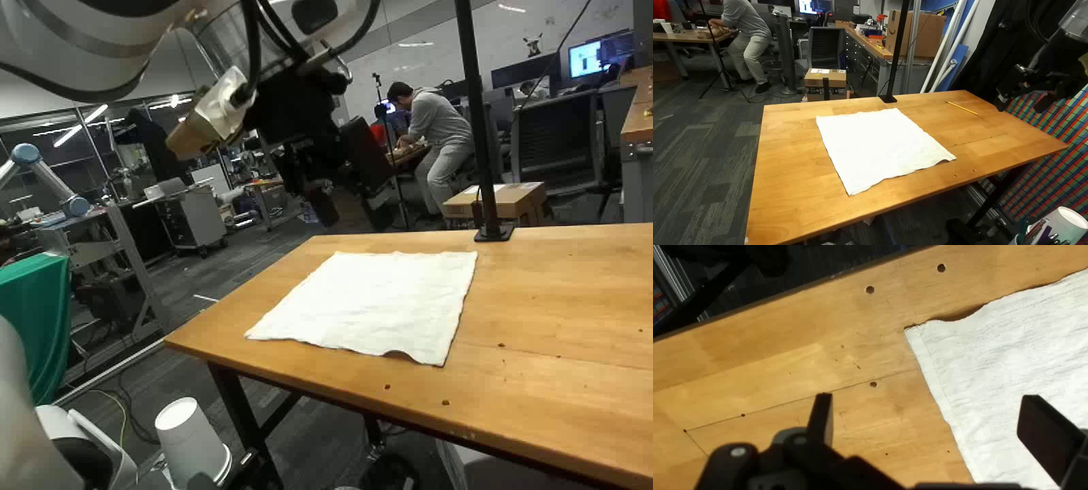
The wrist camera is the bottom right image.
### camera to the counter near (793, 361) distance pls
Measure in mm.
About 458 mm.

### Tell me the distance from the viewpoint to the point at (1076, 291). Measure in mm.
About 381 mm.

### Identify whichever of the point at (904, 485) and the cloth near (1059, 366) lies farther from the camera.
It's the point at (904, 485).

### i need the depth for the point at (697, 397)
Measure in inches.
Roughly 19.8 in.

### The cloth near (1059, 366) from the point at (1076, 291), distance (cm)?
Around 10.0 cm.

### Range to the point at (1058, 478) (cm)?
13.4 cm or so.

